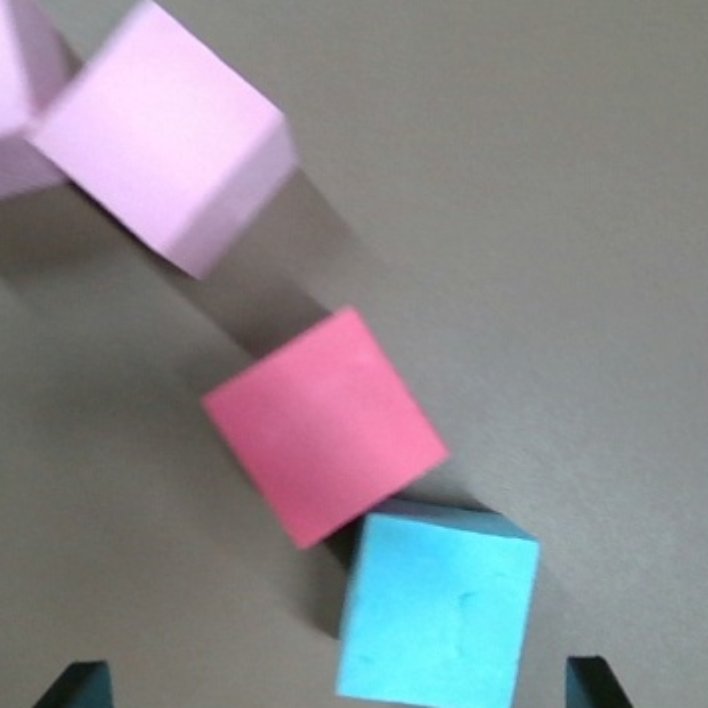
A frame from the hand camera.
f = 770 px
Input: Find the true width of the red block located at (324, 423). Use a full sentence.
Output: The breadth of the red block located at (324, 423) is about 5.9 cm.
Input: Depth to the light blue block located at (441, 615), please. Use a full sentence.
Output: In camera coordinates, the light blue block located at (441, 615) has a depth of 25.7 cm.
